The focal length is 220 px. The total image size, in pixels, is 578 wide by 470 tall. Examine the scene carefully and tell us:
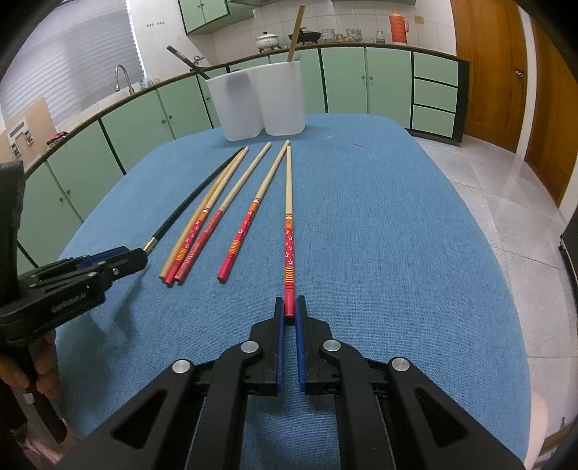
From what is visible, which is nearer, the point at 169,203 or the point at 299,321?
the point at 299,321

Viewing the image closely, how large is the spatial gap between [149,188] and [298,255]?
28.0 cm

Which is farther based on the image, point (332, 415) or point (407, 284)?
point (407, 284)

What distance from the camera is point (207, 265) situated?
15.9 cm

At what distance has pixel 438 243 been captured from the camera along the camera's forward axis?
13.9 centimetres

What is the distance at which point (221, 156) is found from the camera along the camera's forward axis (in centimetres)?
30.9

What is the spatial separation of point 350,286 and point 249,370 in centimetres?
8.2

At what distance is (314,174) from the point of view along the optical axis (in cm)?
22.4

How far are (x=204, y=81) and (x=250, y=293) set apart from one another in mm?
2095

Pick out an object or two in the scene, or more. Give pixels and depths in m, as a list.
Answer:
- red-handled chopstick [288, 231]: 0.165 m

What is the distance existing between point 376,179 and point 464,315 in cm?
15.3

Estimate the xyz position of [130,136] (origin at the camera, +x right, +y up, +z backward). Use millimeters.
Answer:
(-1063, 736, -1066)

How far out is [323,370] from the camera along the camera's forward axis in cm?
6.7

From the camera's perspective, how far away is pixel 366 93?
4.580 ft

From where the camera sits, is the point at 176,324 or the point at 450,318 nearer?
the point at 450,318

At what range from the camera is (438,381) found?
79 millimetres

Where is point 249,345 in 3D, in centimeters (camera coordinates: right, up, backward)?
(-1.5, -3.7, -7.6)

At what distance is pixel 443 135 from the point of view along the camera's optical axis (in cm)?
132.6
